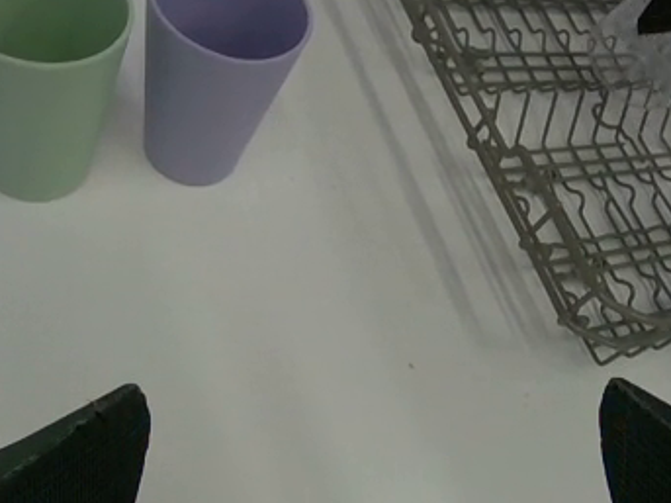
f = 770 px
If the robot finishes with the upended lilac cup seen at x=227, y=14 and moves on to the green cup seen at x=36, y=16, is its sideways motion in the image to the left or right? left
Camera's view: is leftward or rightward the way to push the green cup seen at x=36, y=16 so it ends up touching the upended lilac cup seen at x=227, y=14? rightward
